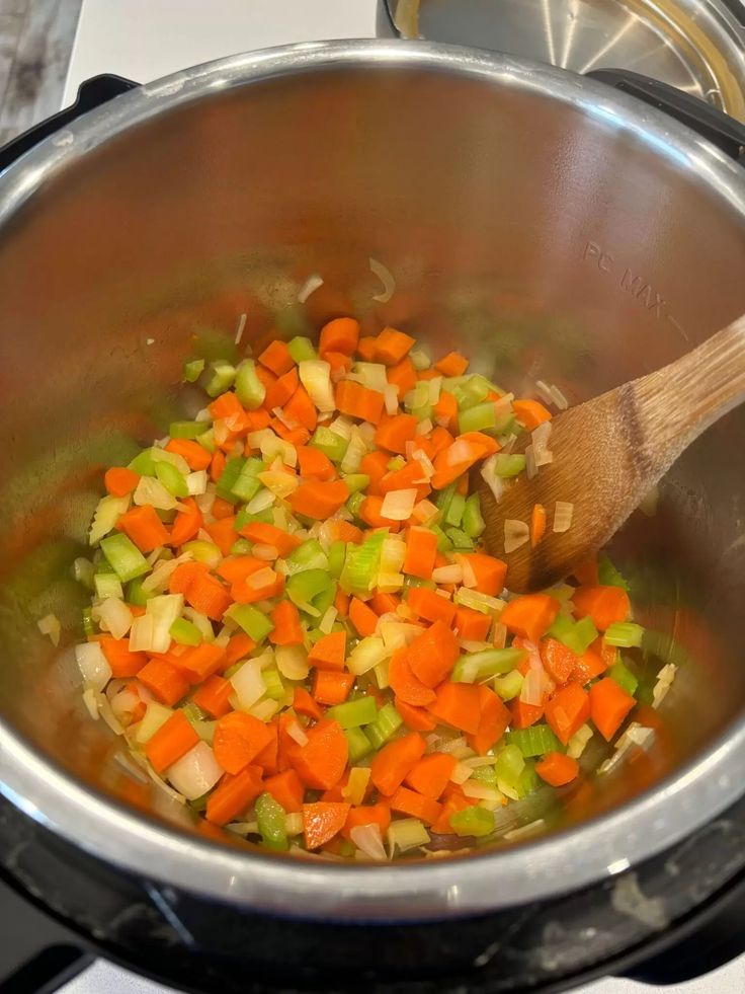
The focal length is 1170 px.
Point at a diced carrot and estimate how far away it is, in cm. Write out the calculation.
Pixel: (489, 721)
Edge pixels: (483, 755), (493, 691)
Apparent size = sqrt((493 - 483)^2 + (755 - 691)^2) = 65 px
True size: about 2.2 cm
Depth = focal length * true size / apparent size = 1170 * 2.2 / 65 = 39.6 cm
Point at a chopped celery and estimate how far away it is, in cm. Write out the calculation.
Pixel: (486, 664)
Edge pixels: (450, 675), (524, 654)
Apparent size = sqrt((524 - 450)^2 + (675 - 654)^2) = 77 px
True size: about 2.6 cm
Depth = focal length * true size / apparent size = 1170 * 2.6 / 77 = 39.5 cm
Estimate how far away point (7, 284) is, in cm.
35.8
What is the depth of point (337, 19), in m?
0.498
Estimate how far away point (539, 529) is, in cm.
41.3
